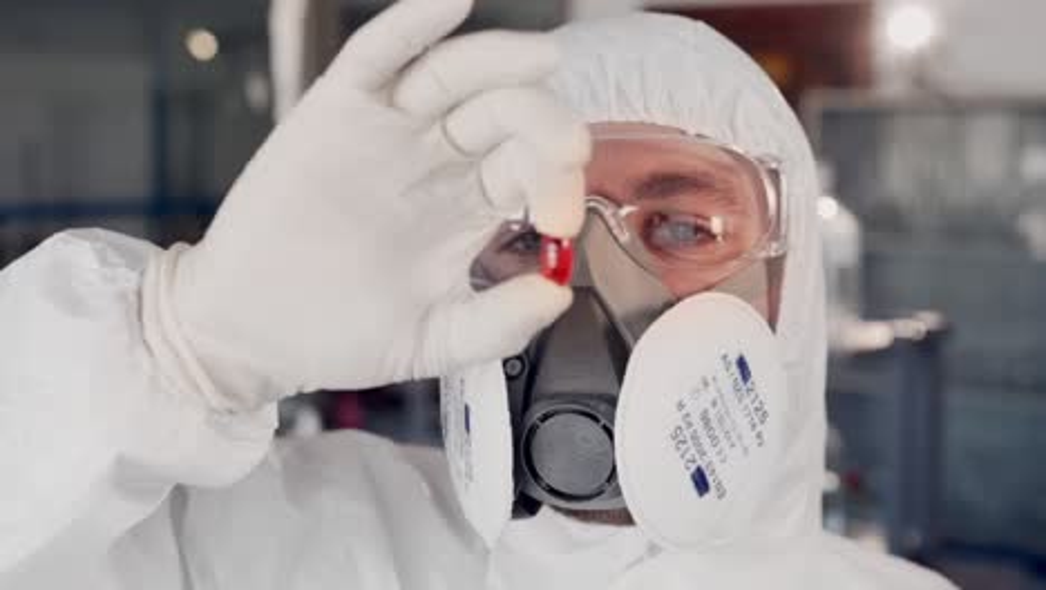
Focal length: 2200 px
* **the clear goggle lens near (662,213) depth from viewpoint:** 103.8 centimeters
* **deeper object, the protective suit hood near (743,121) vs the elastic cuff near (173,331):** the protective suit hood
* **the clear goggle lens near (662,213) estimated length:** 14.6 centimeters
